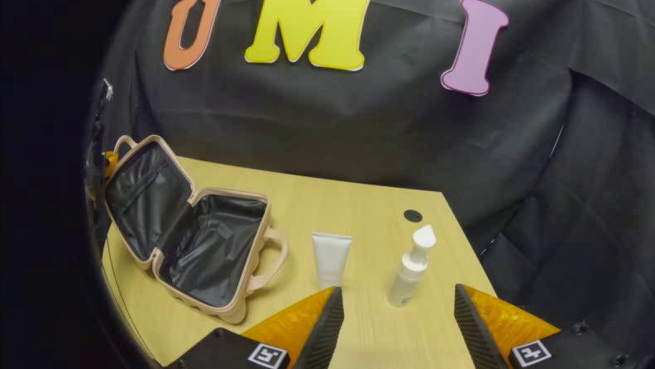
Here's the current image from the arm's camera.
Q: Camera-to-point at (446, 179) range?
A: 856 mm
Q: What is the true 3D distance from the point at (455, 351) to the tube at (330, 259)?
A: 320 mm
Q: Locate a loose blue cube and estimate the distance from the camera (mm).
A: not visible
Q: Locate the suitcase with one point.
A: (188, 236)
